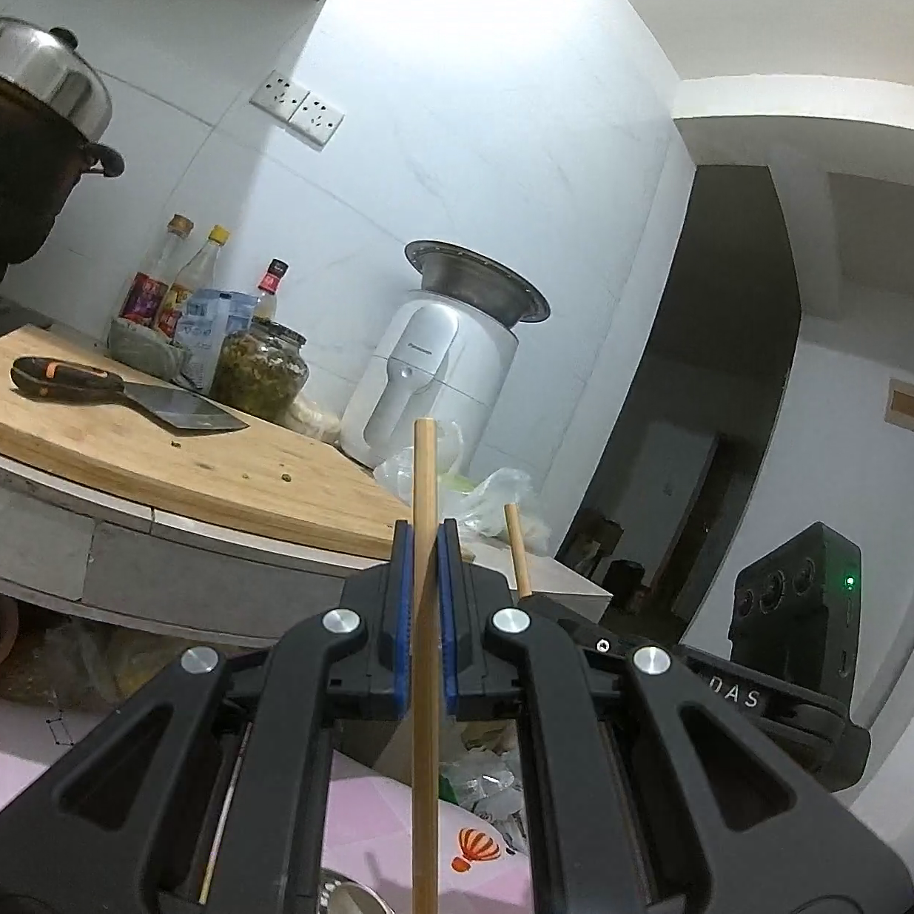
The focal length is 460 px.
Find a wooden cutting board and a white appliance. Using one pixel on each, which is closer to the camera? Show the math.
Wooden cutting board: at (127, 441), depth ~ 24.6 cm
White appliance: at (431, 382), depth ~ 65.7 cm
Depths: 24.6 < 65.7
Closer to the camera: wooden cutting board
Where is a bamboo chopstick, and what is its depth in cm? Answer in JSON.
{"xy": [425, 471], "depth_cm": 13.7}
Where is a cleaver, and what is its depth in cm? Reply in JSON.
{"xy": [127, 393], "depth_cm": 32.1}
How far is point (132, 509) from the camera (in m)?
0.209
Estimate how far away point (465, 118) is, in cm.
87.3
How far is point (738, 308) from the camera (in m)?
3.136
